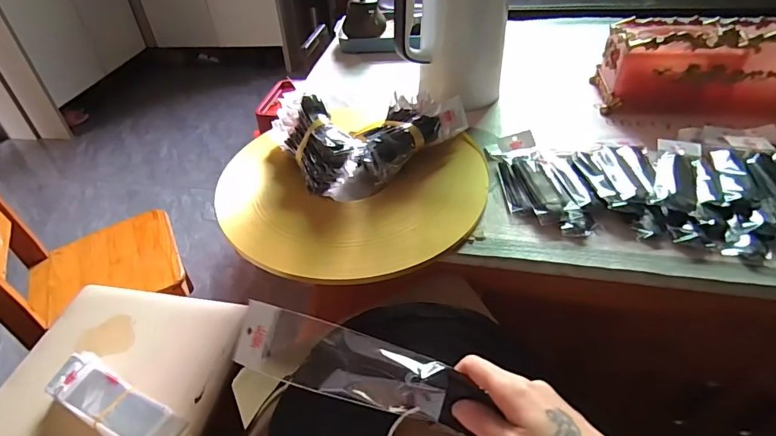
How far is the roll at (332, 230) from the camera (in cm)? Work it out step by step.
Opposite edges: (213, 202), (487, 200)
True size ≈ 39.6 cm
Size in pixels = √((487 − 213)² + (202 − 200)²) = 274 px
Focal length ≈ 440 px
Depth = focal length × true size / size in pixels = 440 × 39.6 / 274 = 63.6 cm
